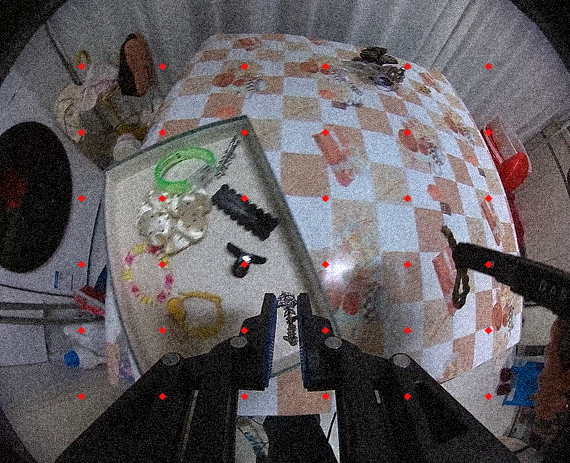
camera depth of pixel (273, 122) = 28.8 centimeters
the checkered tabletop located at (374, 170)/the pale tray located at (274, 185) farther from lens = the checkered tabletop
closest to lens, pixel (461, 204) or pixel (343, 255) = pixel (343, 255)
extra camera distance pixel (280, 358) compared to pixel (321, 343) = 12.7 centimeters
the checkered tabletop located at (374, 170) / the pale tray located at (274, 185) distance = 15.4 centimeters
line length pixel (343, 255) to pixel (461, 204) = 25.7 centimeters
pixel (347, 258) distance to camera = 24.7 centimeters
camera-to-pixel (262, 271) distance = 23.0 centimeters
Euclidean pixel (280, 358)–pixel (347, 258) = 13.4 centimeters
